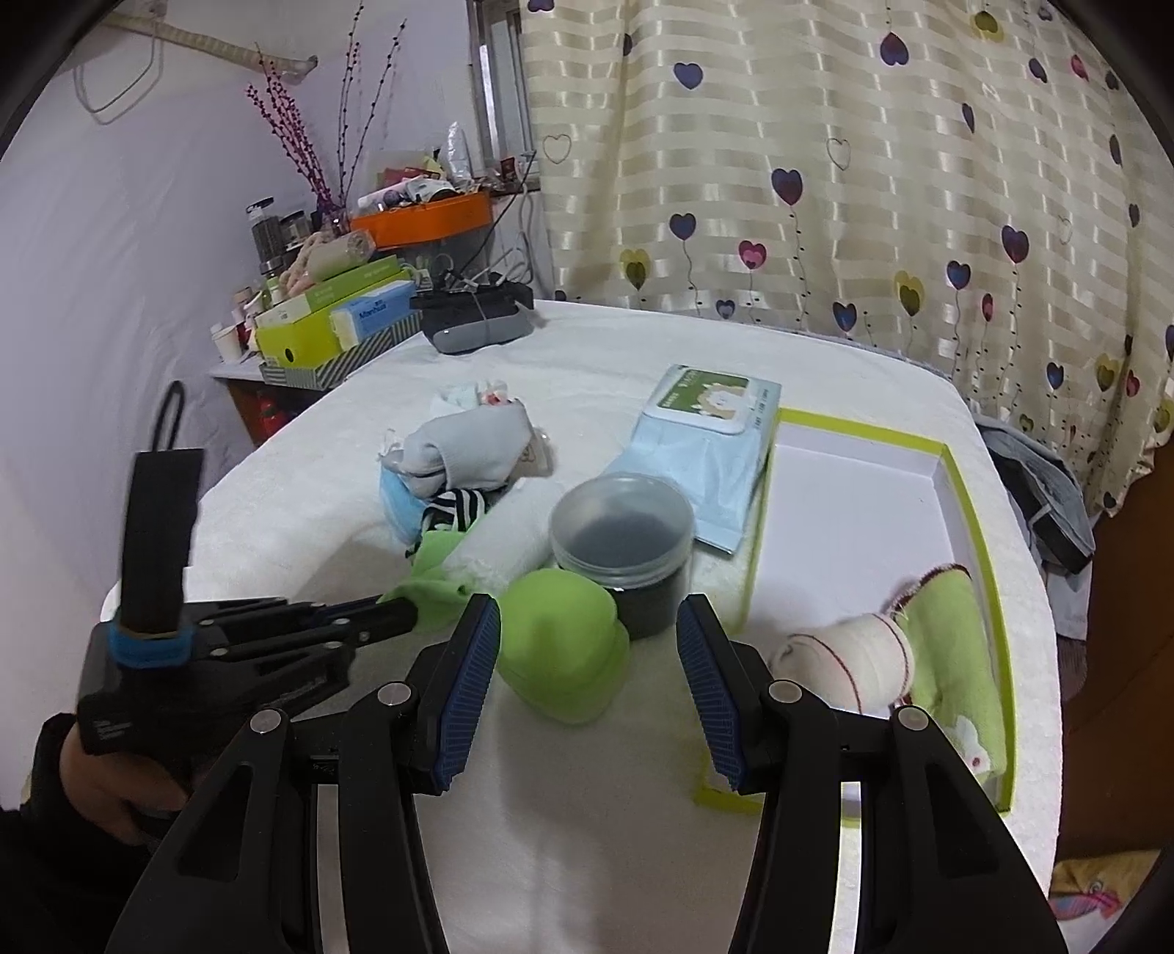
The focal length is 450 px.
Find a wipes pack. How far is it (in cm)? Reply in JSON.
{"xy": [703, 432], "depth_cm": 25.0}
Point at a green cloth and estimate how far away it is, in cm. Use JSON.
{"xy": [564, 641], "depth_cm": 16.7}
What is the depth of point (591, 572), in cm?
19.2
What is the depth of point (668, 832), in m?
0.148
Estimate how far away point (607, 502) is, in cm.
22.6
